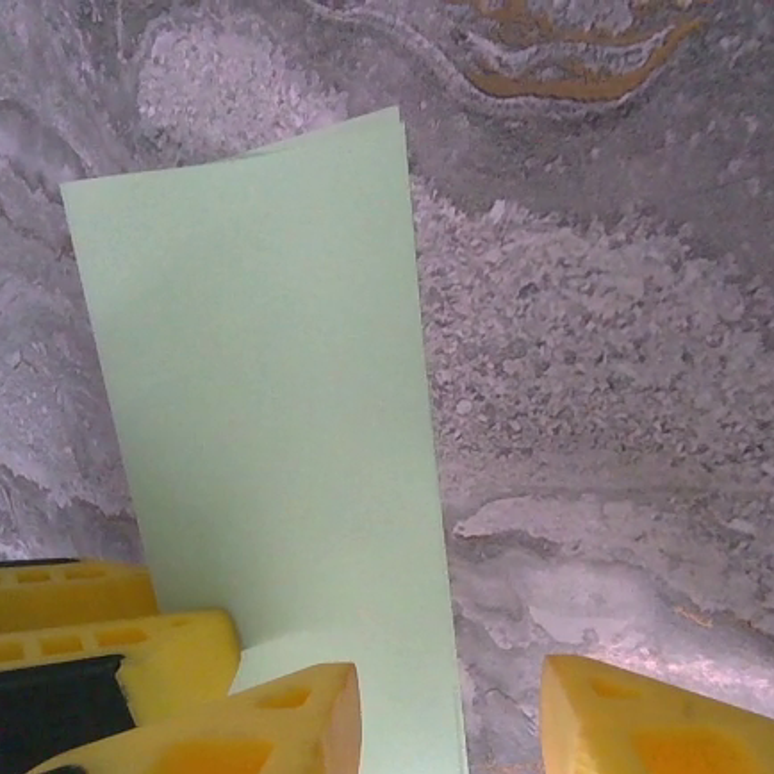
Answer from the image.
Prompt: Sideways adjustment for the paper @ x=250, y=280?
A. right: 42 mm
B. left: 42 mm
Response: B

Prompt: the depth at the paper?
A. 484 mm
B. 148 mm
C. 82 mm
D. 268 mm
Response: B

